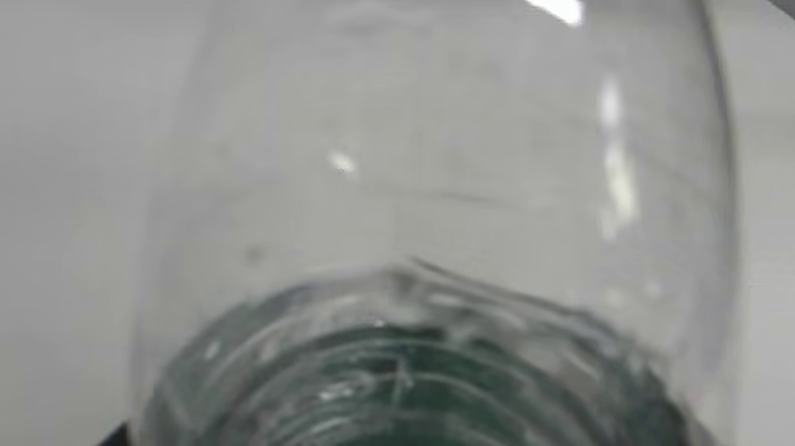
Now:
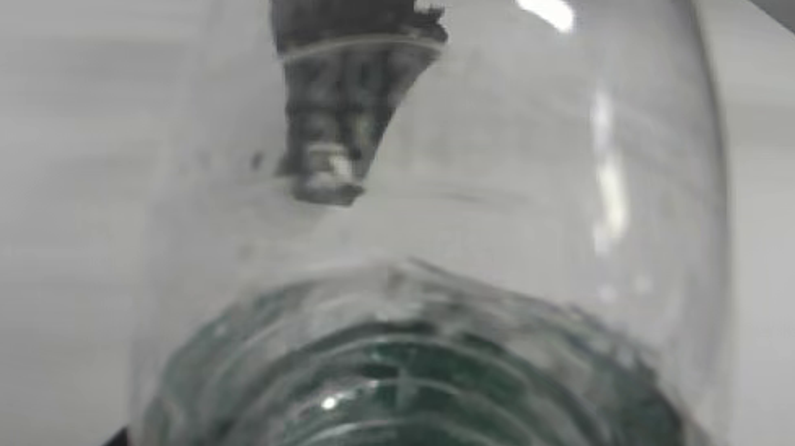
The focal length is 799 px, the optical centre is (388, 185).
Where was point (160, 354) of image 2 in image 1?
[164, 355]
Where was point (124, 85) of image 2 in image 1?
[126, 87]
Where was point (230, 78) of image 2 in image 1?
[231, 79]
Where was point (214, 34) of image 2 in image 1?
[214, 35]
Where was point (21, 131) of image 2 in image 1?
[24, 135]
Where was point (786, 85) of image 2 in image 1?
[789, 74]
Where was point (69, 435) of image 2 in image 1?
[75, 438]
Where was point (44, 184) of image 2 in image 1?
[48, 188]
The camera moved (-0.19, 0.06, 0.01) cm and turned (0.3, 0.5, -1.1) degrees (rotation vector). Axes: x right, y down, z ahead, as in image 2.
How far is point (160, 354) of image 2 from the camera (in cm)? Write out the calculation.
Same point in image 1: (164, 355)
Lens distortion: small
Corrected for the turn = (164, 355) rotated by (-0.3, -0.5, 1.1) degrees = (153, 355)
Parallax in x = 153 - 160 = -7 px, too small to triangulate
Depth by eye ≈ 23.4 cm
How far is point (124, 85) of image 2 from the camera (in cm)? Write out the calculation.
Same point in image 1: (126, 87)
Lens distortion: small
Corrected for the turn = (126, 87) rotated by (-0.3, -0.5, 1.1) degrees = (120, 86)
Parallax in x = 120 - 124 = -4 px, too small to triangulate
Depth by eye ≈ 38.7 cm
